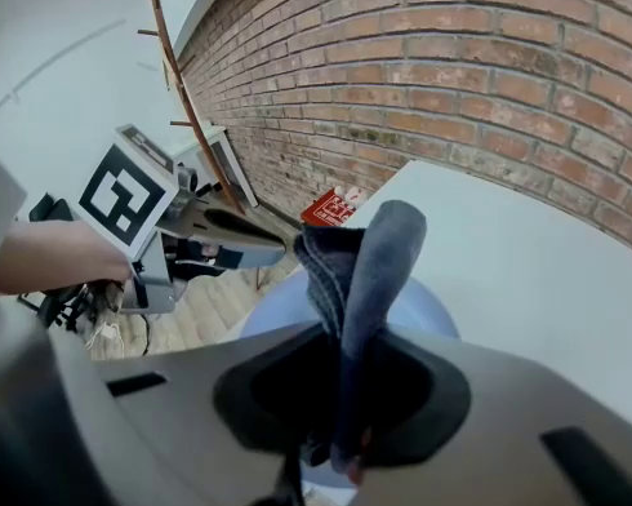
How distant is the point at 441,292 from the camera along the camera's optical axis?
0.24 m

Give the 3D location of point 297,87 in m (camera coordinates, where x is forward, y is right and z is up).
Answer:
(0.549, -0.086, 0.582)

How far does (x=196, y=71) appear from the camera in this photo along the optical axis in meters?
1.02

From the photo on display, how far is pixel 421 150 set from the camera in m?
0.41

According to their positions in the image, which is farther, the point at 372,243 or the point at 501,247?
the point at 501,247

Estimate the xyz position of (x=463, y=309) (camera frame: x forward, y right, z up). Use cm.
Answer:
(22.0, 19.7, -8.4)

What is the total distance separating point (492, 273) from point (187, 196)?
15.82 inches

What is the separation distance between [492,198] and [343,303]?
43.5 cm

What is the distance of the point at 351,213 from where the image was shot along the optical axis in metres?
0.68

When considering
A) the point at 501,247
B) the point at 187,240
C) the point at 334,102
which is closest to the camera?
the point at 187,240

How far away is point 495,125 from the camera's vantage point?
0.24m

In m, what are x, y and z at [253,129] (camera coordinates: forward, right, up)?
(0.977, -0.382, 0.694)

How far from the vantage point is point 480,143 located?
0.953ft

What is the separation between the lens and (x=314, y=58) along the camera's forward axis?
0.42m

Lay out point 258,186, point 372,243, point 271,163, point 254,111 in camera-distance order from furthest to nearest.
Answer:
point 258,186 > point 271,163 > point 254,111 > point 372,243

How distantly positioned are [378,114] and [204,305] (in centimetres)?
148.2

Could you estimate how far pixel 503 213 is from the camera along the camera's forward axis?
276mm

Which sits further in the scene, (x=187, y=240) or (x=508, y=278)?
(x=508, y=278)

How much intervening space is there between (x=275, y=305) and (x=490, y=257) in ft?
1.10

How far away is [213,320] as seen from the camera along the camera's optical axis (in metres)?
1.22

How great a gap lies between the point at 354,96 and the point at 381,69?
119 mm

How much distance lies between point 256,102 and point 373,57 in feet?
2.28

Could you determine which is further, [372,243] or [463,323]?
[463,323]
